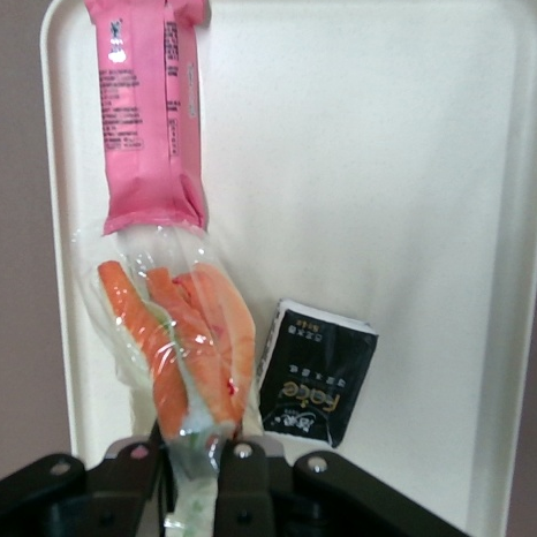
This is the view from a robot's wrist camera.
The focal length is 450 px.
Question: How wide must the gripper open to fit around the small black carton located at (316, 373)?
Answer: I'd put it at 5.4 cm.

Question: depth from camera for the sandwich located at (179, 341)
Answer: The sandwich located at (179, 341) sits about 13.1 cm away.

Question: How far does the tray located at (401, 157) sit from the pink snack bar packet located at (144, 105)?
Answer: Close to 13.9 cm.

